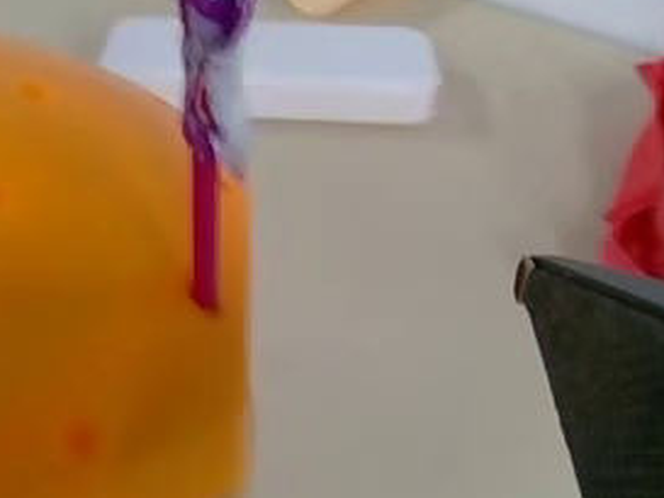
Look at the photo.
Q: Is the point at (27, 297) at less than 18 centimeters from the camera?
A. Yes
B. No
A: A.
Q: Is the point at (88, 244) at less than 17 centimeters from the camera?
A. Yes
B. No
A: A.
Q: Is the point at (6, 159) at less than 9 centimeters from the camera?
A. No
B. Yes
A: A.
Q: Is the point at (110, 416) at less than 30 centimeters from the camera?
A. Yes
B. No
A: A.
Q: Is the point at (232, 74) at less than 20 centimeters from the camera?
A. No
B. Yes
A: B.
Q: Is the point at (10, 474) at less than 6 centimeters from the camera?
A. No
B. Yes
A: A.
